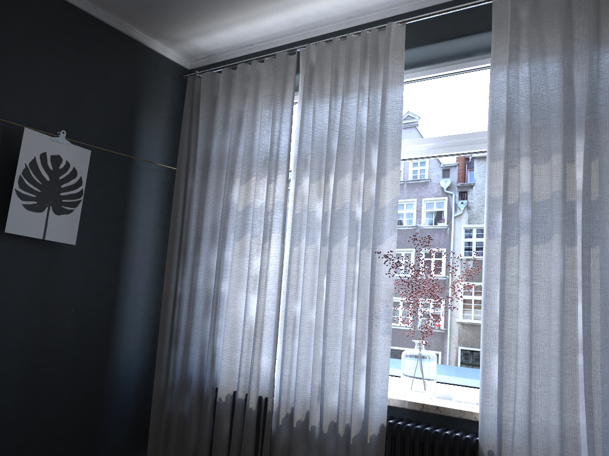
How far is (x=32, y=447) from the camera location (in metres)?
2.91

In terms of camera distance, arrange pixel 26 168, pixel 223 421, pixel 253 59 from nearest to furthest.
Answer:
pixel 26 168 → pixel 223 421 → pixel 253 59

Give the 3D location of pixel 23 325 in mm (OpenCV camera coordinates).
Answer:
(-1535, 485, 2880)

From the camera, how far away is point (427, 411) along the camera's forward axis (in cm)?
253

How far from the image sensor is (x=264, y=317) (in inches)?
119

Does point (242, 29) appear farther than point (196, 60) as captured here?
No

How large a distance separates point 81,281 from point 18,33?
4.68 ft

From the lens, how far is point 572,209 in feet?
7.08

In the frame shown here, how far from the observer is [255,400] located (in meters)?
2.92

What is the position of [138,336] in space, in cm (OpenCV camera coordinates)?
(-111, 67, 352)

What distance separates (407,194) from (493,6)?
1.06m

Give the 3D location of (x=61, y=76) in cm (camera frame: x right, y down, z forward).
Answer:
(-142, -93, 309)

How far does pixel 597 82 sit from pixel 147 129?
269 cm

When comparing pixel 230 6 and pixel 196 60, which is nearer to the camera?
pixel 230 6

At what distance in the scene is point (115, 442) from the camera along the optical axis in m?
3.36

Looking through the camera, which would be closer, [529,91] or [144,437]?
[529,91]

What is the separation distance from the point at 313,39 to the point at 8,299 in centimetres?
233

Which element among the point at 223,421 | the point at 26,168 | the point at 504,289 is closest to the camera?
the point at 504,289

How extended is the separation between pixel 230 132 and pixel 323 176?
2.73 feet

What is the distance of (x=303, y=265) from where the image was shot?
9.53 ft

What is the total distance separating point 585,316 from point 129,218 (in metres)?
2.69

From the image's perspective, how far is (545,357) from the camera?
84.4 inches

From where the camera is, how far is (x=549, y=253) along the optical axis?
2.20 metres
